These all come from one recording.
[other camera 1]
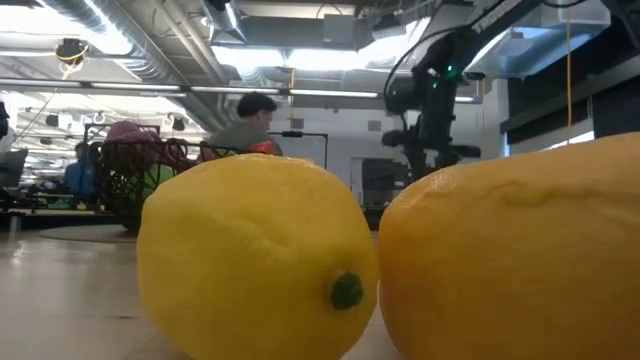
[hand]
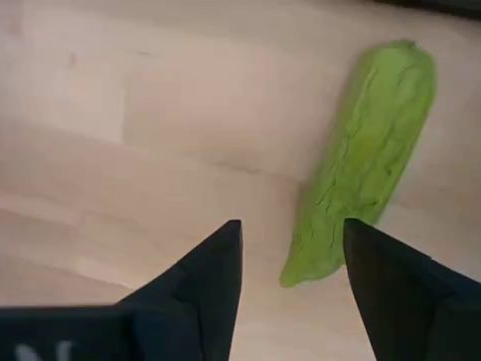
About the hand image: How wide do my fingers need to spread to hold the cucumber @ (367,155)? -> The physical width of the cucumber @ (367,155) comes out to 3.6 cm.
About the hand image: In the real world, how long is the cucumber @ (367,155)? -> The span of the cucumber @ (367,155) along its longest direction is 11.9 cm.
